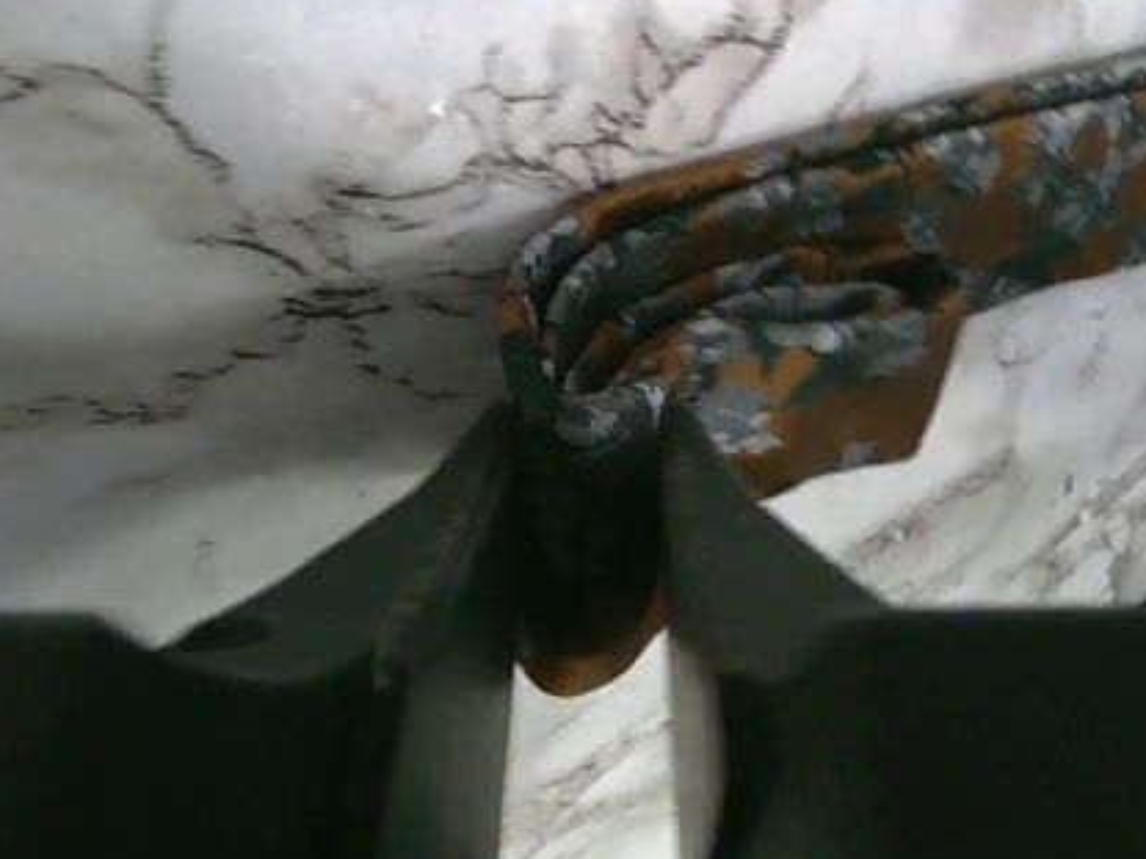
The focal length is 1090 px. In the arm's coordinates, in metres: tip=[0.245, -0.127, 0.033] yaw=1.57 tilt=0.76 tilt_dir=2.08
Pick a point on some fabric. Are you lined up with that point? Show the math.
Fabric: at (780, 291)
Spot straight below the gripper: (562, 401)
Error right in the picture ≈ 0.042 m
Error up in the picture ≈ 0.003 m
Picture right, in the arm's axes = (cos(yaw), sin(yaw)) = (cos(1.57), sin(1.57)) = (0.001, 1.000)
Picture up, in the arm's axes = (-sin(yaw), cos(yaw)) = (-1.000, 0.001)
Move = error right × picture right + error up × picture up = 0.042 × (0.001, 1.000) + 0.003 × (-1.000, 0.001) = (-0.003, 0.042) m
Target = tip + move = (0.245, -0.127) + (-0.003, 0.042) = (0.242, -0.085) m
Length of the move = √((-0.003)² + 0.042²) = 0.042 m
Lined up (within 0.02 m)? 0.042 ≥ 0.02, so no
